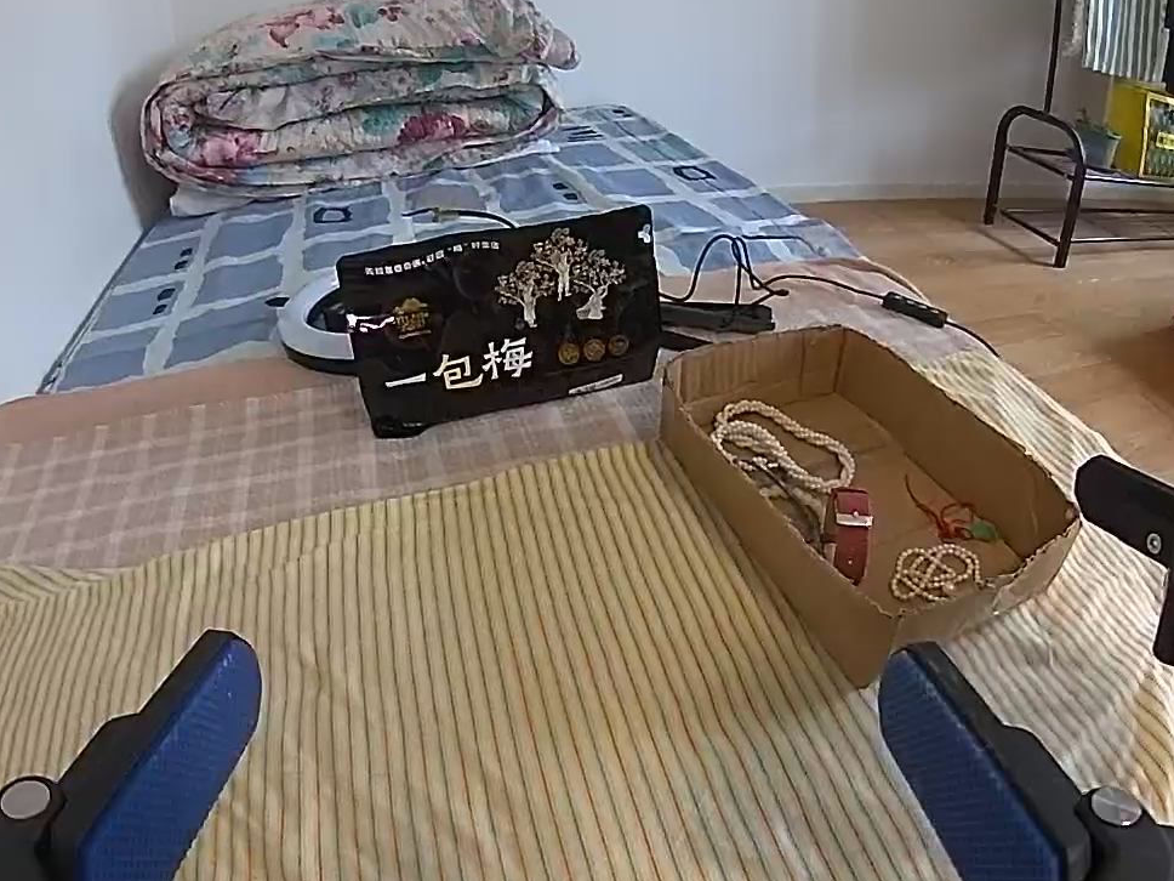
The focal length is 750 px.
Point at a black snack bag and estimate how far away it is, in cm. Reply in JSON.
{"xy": [494, 318], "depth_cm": 54.3}
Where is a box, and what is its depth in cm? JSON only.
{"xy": [831, 379], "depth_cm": 56.7}
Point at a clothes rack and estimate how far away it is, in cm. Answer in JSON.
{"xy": [1053, 159], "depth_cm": 170.7}
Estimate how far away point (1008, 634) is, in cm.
37.2
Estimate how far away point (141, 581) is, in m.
0.43
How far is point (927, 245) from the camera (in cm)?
173.8
